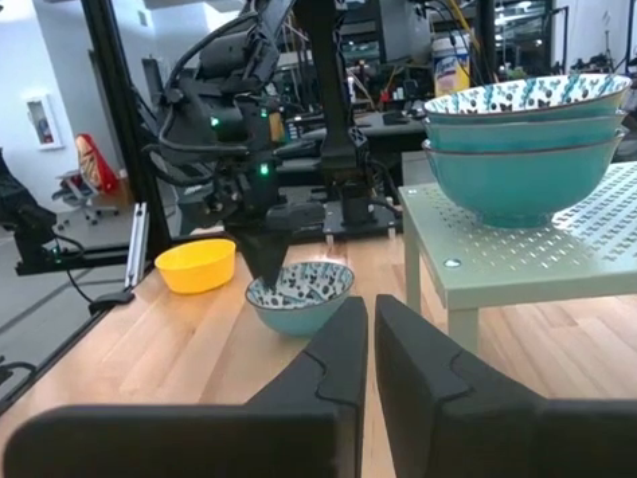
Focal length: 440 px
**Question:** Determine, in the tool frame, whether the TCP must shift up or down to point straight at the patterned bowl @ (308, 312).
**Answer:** You'd move down.

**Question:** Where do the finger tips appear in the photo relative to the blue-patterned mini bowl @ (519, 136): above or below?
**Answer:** In the photo, the finger tips are below the blue-patterned mini bowl @ (519, 136).

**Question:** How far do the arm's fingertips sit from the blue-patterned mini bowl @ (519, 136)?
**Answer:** Close to 16.5 centimeters.

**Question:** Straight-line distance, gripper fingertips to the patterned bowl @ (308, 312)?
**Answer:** About 32.6 centimeters.

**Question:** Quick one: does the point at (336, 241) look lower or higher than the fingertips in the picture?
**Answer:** In the picture, the point at (336, 241) appears higher than the fingertips.

